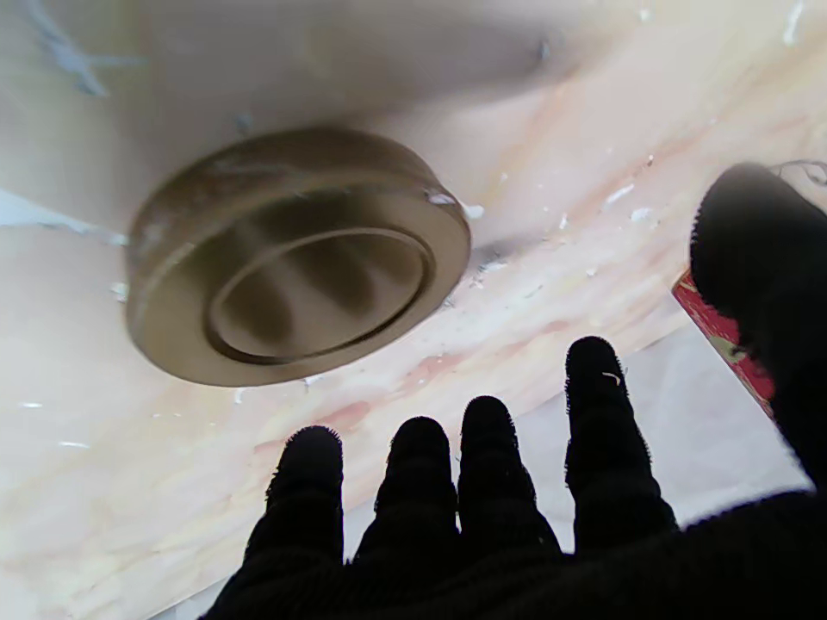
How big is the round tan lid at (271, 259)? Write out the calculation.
Actual size ≈ 8.0 cm
Opposite edges: (125, 306), (458, 201)
Apparent size = sqrt((458 - 125)^2 + (306 - 201)^2) = 349 px
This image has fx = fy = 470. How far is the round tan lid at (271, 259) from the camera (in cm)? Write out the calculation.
Distance = focal length * actual size / apparent size = 470 * 8.0 / 349 = 10.8 cm
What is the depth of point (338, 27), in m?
0.095
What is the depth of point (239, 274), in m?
0.107
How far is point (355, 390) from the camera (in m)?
0.239
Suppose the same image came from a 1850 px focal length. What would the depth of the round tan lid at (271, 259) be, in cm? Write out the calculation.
Distance = focal length * actual size / apparent size = 1850 * 8.0 / 349 = 42.4 cm
